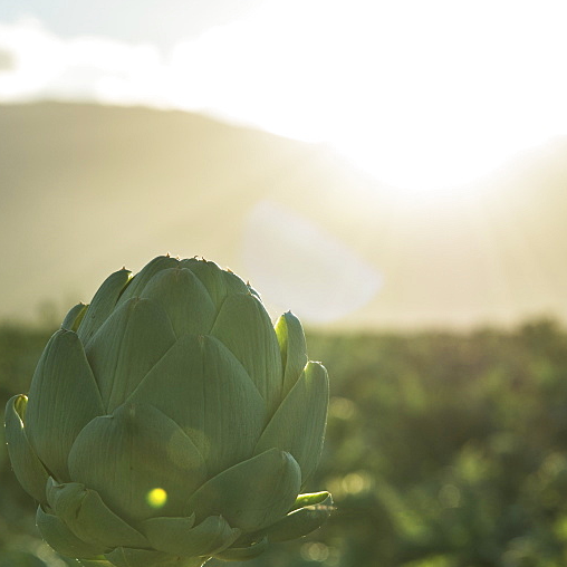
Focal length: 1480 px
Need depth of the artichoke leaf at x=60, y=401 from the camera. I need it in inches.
18.2
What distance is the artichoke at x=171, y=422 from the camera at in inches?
17.7
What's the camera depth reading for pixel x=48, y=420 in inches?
18.3
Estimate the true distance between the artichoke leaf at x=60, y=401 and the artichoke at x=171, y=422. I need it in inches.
1.5
